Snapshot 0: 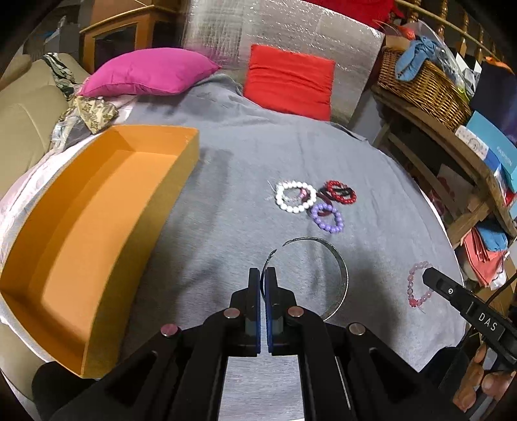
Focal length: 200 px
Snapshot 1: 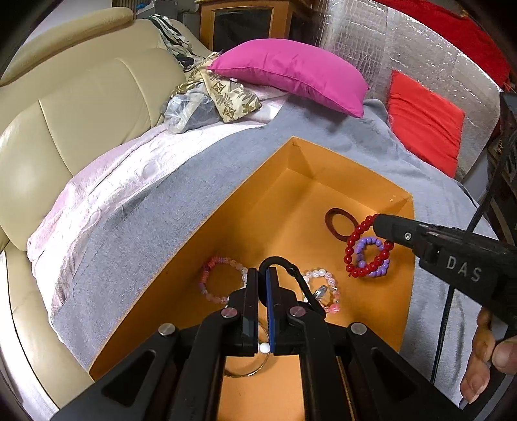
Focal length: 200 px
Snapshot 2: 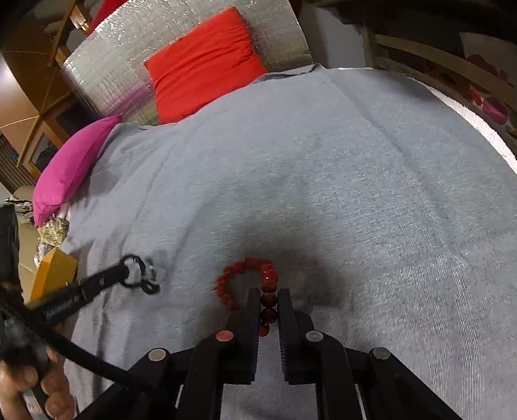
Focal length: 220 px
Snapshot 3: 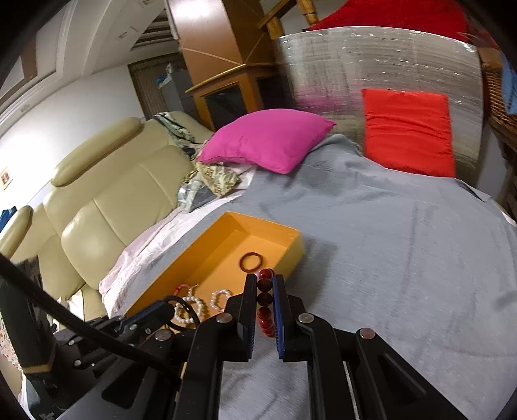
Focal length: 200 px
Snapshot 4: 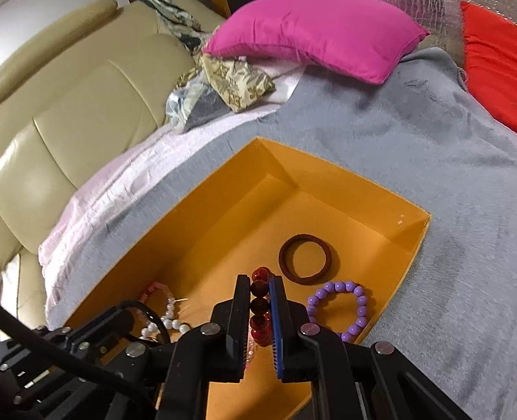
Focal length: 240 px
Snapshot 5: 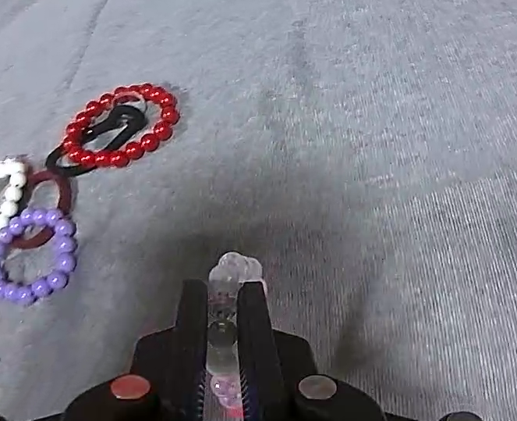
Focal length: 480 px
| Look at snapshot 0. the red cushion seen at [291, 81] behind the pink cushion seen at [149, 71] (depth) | 36 centimetres. |
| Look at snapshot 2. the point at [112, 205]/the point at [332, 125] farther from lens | The point at [112, 205]. |
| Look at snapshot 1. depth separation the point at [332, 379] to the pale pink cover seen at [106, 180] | 25 centimetres. |
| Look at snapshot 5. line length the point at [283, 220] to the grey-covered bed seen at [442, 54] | 12 centimetres. |
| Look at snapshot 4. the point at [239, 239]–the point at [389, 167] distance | 21 centimetres. |
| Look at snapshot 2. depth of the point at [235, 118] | 36 centimetres. |
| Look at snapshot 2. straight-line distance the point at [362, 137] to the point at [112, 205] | 47 centimetres. |
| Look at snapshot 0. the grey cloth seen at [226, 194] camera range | 30 centimetres. |
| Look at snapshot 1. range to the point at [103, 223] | 22 centimetres. |
